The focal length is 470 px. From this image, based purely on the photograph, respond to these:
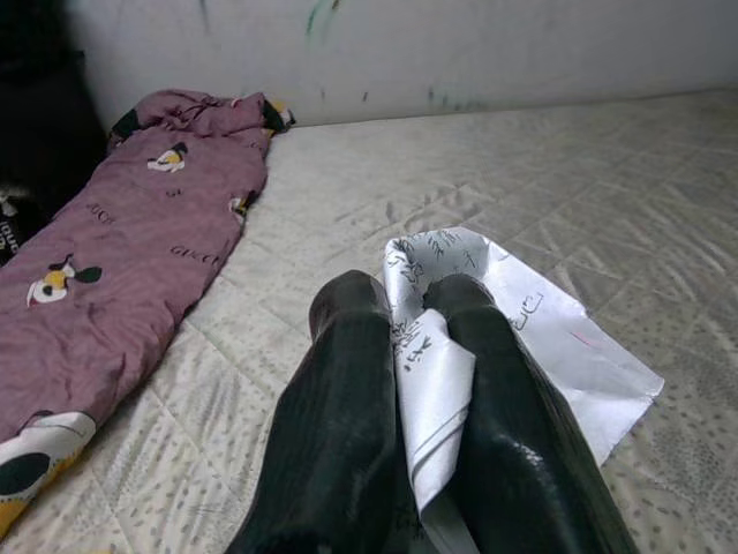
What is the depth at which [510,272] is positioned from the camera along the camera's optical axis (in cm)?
12.1

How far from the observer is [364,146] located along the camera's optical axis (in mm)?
1229

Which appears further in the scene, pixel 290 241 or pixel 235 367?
pixel 290 241

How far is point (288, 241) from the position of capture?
34.73 inches

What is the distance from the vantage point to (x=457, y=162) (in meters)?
1.094

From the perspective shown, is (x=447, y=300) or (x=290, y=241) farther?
(x=290, y=241)

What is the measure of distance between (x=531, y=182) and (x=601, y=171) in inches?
6.26

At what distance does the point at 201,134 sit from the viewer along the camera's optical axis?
1288mm

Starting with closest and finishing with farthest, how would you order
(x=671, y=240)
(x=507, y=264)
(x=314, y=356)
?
(x=314, y=356) → (x=507, y=264) → (x=671, y=240)

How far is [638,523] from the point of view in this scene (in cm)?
42.4

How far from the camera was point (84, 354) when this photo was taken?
0.642 meters

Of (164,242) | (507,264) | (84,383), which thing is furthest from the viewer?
(164,242)

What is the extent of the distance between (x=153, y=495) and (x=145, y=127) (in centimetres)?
112.9

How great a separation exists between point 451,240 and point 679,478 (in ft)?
1.620

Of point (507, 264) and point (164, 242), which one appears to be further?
point (164, 242)

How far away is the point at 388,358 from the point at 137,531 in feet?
1.748

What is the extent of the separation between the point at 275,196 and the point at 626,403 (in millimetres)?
992

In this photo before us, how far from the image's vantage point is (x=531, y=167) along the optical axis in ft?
3.386

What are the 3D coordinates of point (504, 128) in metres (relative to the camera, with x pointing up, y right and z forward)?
(0.376, 0.359, 1.237)

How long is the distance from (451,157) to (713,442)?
79.3 cm

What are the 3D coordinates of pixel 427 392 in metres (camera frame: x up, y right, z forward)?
(-0.017, 0.008, 0.064)

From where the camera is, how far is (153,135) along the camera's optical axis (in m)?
1.267

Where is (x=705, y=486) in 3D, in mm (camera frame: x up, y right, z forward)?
(-206, 322, 446)
